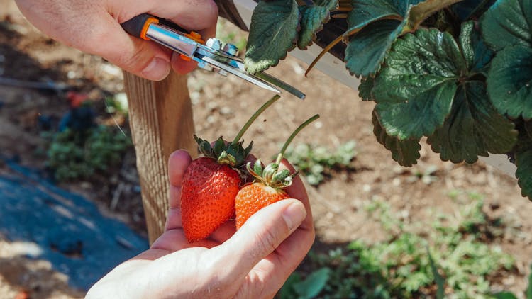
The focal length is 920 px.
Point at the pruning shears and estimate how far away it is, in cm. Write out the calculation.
Location: (202, 50)
Opposite edges: (128, 20), (304, 97)
Size in pixels = √((304 − 128)² + (97 − 20)²) = 192 px
Actual size ≈ 12.5 cm
Distance = focal length × actual size ÷ size in pixels = 920 × 12.5 ÷ 192 = 59.9 cm
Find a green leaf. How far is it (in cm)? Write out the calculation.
Location: (418, 83)
Opposite edges: (397, 136), (440, 32)
Size in pixels = √((440 − 397)² + (136 − 32)²) = 113 px
Actual size ≈ 6.0 cm
Distance = focal length × actual size ÷ size in pixels = 920 × 6.0 ÷ 113 = 48.8 cm
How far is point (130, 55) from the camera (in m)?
0.631
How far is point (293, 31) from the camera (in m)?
0.512
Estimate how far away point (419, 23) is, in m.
0.482
